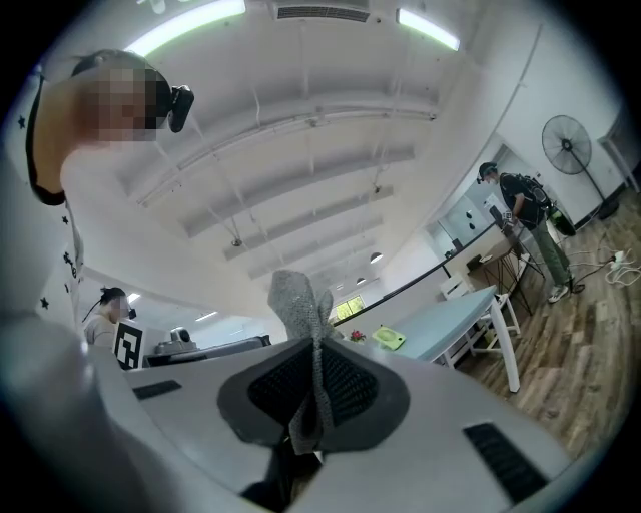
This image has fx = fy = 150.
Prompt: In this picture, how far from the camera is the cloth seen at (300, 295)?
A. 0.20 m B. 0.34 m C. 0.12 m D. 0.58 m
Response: C

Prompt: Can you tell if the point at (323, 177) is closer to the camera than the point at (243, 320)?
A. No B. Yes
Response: B

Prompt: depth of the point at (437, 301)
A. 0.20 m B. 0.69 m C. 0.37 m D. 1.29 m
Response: D

